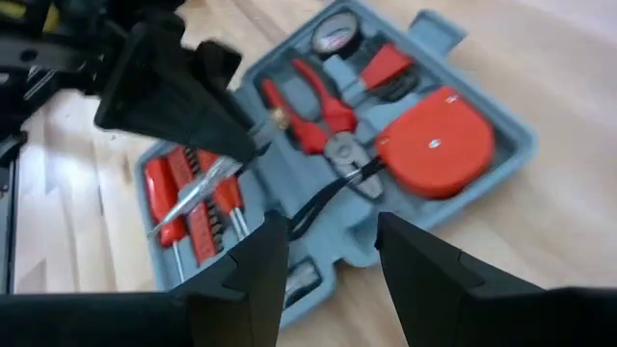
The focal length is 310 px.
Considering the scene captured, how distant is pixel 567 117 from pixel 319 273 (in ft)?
0.558

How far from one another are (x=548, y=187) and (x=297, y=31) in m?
0.219

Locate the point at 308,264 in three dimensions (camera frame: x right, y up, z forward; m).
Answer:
(0.001, -0.054, 0.189)

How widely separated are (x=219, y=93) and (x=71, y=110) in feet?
1.297

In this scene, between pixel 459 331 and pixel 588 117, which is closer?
pixel 459 331

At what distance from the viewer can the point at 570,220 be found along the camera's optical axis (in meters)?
0.161

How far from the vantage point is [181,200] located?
257mm

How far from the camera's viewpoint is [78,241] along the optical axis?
0.324 m

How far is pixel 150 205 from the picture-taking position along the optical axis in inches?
10.38

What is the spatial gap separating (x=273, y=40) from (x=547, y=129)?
0.249m

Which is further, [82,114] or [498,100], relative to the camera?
[82,114]

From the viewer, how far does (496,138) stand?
7.08 inches

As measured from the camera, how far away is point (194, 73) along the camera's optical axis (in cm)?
19.3

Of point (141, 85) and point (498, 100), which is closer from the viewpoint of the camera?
point (141, 85)

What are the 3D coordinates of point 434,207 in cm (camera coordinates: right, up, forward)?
(7.3, -1.9, 18.1)

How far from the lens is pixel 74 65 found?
0.144 metres

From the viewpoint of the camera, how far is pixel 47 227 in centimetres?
35.8
